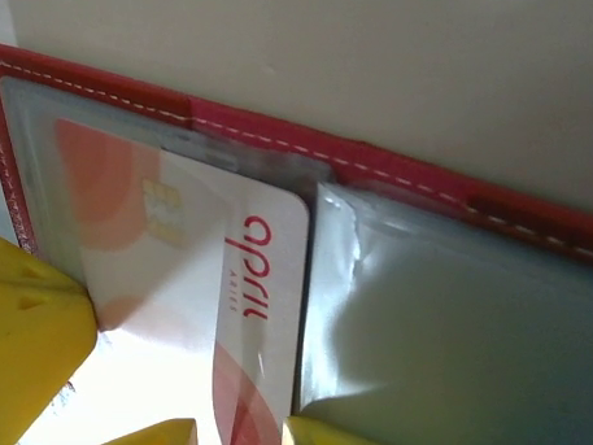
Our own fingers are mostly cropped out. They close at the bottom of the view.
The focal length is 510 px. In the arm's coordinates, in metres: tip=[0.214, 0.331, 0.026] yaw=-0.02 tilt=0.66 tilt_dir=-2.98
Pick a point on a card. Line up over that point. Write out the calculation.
Card: at (199, 301)
Spot straight below the gripper: (261, 420)
Offset right in the image ≈ -0.014 m
Offset up in the image ≈ 0.022 m
Image right, in the arm's axes = (cos(yaw), sin(yaw)) = (cos(-0.02), sin(-0.02)) = (1.000, -0.020)
Image up, in the arm's axes = (-sin(yaw), cos(yaw)) = (0.020, 1.000)
Move = offset right × image right + offset up × image up = -0.014 × (1.000, -0.020) + 0.022 × (0.020, 1.000) = (-0.014, 0.022) m
Target = tip + move = (0.214, 0.331) + (-0.014, 0.022) = (0.200, 0.353) m
Distance to move = √((-0.014)² + 0.022²) = 0.026 m
Lined up before moving (within 0.02 m)? 0.026 ≥ 0.02, so no
